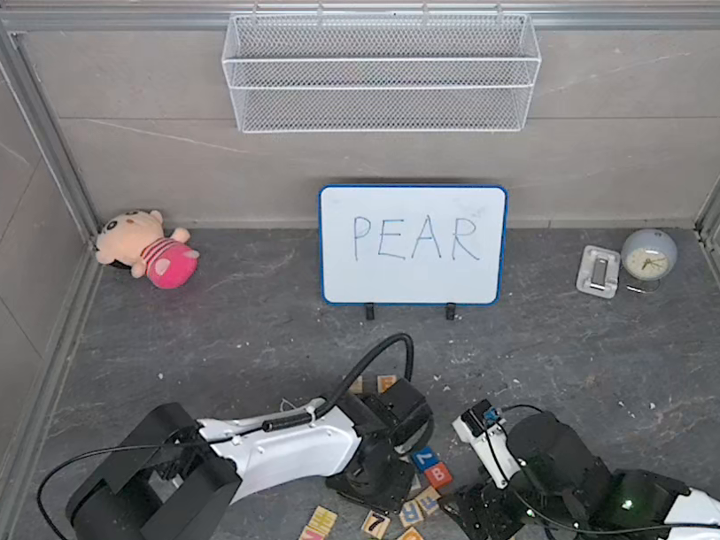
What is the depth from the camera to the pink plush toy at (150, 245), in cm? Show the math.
Edge pixels: (100, 223), (201, 267)
True span ≈ 19.0 cm
Span in pixels = √((201 − 100)² + (267 − 223)²) = 110 px
Focal length ≈ 650 px
Distance from the camera = focal length × true span / span in pixels = 650 × 19.0 / 110 = 112.3 cm
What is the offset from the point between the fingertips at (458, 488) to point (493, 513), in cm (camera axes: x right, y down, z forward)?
2.5, -0.4, -10.3
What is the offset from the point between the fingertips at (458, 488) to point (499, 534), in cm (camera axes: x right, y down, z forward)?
3.1, 1.8, -10.4
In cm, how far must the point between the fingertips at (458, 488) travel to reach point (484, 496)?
11.0
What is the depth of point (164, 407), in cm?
51.5
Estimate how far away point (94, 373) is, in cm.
103.7
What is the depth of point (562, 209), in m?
1.270
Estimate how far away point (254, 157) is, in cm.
115.8
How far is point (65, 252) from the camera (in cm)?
115.0
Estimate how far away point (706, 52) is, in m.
1.003
